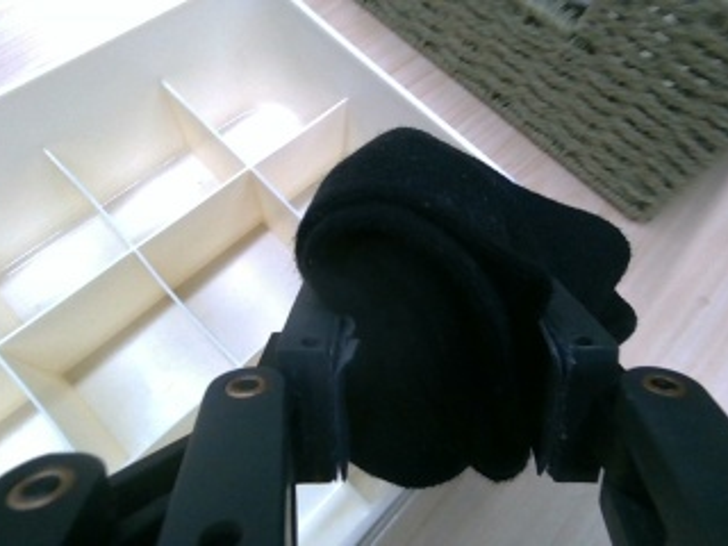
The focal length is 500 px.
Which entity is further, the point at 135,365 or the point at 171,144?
the point at 171,144

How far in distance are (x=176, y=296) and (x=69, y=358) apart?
4.9cm

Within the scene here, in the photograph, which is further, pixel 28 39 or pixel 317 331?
pixel 28 39

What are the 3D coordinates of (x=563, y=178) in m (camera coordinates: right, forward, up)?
(0.116, 0.282, 0.055)

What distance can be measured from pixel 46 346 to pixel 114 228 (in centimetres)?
5.9

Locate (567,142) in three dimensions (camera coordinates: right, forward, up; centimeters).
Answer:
(11.4, 27.1, 7.3)

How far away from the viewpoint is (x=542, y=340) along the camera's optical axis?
3.13 inches

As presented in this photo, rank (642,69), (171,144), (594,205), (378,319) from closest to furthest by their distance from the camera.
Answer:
(378,319), (642,69), (171,144), (594,205)

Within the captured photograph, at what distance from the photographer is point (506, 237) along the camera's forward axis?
80mm

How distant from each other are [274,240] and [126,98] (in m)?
0.090

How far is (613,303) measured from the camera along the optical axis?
111 mm

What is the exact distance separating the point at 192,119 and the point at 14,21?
0.547 ft

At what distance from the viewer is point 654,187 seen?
0.822ft

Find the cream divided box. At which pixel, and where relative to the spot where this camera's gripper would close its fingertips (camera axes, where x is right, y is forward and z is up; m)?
(35, 146), offset (-0.147, 0.091, 0.059)

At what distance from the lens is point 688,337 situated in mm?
250

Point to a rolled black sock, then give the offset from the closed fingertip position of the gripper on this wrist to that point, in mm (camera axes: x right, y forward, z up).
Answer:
[444,308], offset (0, -34, 2)

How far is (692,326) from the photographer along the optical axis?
9.95 inches

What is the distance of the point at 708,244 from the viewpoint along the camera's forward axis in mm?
272

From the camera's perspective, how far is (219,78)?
24.6cm
